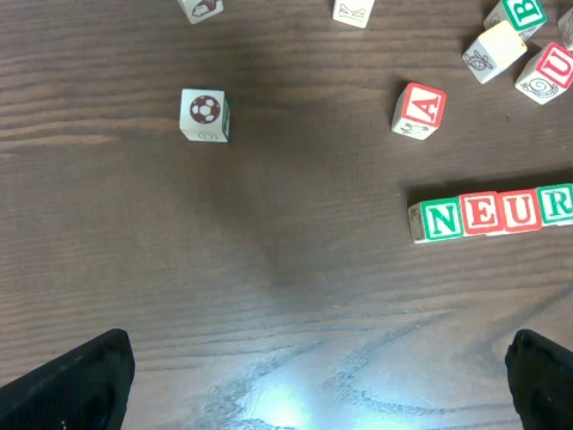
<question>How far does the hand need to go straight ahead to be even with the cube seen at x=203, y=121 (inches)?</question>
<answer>8.0</answer>
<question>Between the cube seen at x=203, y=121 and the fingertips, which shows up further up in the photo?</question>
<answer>The cube seen at x=203, y=121</answer>
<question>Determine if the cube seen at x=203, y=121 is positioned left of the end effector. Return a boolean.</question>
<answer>True</answer>
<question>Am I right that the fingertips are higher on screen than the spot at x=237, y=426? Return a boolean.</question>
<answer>True</answer>
